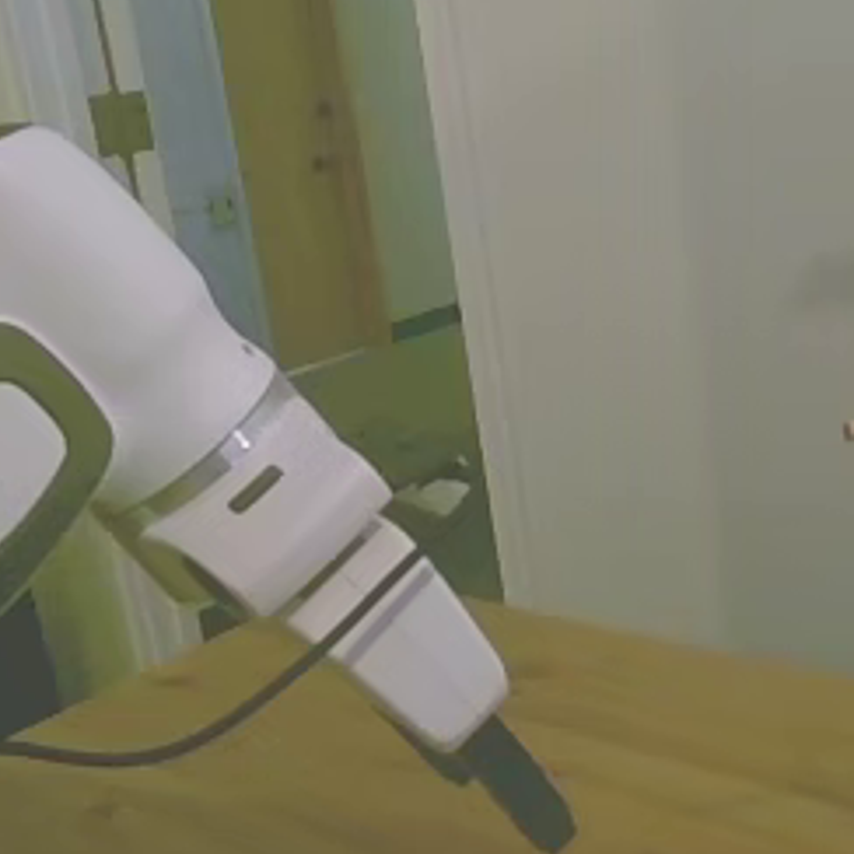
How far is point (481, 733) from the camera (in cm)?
53.7
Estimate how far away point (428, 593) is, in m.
0.477
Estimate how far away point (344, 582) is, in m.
0.470
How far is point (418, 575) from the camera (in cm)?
47.6
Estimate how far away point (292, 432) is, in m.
0.501
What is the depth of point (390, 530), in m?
0.479
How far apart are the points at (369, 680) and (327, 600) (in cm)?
3.1
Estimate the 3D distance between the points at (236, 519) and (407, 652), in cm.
7.5
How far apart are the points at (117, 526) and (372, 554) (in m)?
0.103
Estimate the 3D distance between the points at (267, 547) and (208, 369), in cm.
7.3
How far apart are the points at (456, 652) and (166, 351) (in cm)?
14.5
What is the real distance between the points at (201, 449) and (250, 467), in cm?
1.8
